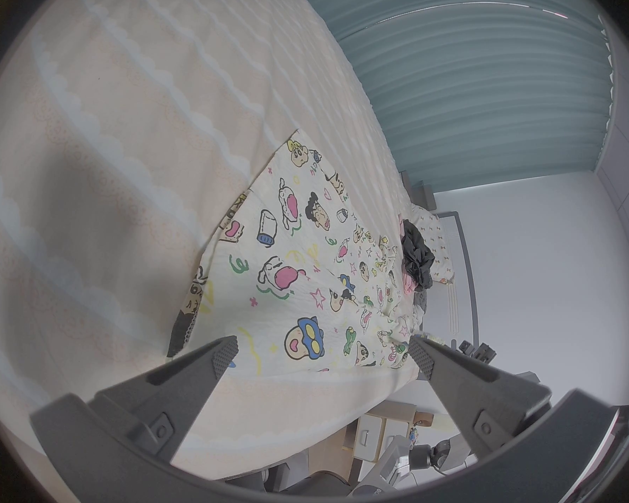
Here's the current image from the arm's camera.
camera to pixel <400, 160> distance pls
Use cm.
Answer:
Close to 148.2 centimetres.
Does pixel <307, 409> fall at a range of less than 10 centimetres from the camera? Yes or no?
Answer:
No
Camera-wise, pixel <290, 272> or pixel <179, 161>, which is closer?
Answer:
Pretty sure it's pixel <179, 161>.
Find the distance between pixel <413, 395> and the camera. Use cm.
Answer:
About 109.9 centimetres from the camera.
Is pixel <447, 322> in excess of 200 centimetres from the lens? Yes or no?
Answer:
No
